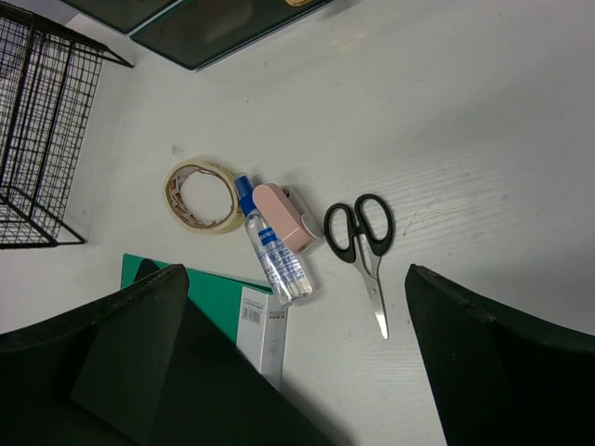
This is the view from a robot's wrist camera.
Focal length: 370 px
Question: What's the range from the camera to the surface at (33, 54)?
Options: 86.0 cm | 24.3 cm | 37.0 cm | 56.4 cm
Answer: 56.4 cm

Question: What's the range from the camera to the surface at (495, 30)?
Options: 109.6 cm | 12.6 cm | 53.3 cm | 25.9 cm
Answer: 25.9 cm

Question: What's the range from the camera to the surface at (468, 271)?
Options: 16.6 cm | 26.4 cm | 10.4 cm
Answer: 26.4 cm

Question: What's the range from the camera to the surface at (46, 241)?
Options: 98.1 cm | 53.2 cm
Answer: 53.2 cm

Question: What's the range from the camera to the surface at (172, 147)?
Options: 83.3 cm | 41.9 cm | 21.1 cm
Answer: 41.9 cm

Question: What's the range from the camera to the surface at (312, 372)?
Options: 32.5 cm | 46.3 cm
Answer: 32.5 cm

